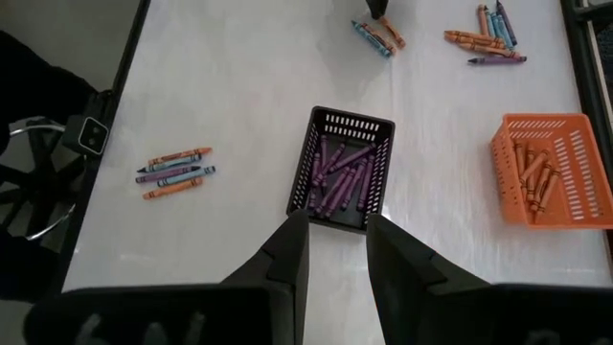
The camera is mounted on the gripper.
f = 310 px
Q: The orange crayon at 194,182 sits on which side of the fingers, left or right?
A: Left!
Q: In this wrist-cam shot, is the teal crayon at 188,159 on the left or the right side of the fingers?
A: For the teal crayon at 188,159, it's left.
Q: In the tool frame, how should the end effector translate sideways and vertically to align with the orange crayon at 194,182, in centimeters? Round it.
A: Go 17 centimeters left and 11 centimeters down.
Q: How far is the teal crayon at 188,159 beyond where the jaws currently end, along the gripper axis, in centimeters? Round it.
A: Close to 33 centimeters.
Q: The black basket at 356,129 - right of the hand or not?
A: yes
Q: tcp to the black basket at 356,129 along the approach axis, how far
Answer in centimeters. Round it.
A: 34 centimeters.
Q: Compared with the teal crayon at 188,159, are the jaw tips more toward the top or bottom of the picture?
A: The jaw tips are closer to the bottom edge than the teal crayon at 188,159.
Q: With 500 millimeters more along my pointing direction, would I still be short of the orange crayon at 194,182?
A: no
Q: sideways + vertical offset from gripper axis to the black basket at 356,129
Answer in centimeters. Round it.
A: Shift 6 centimeters right and 4 centimeters down.
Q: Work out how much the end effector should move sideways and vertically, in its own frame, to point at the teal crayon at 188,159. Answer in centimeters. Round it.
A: It's 19 centimeters left and 8 centimeters down.
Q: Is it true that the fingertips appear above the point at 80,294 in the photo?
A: Yes.
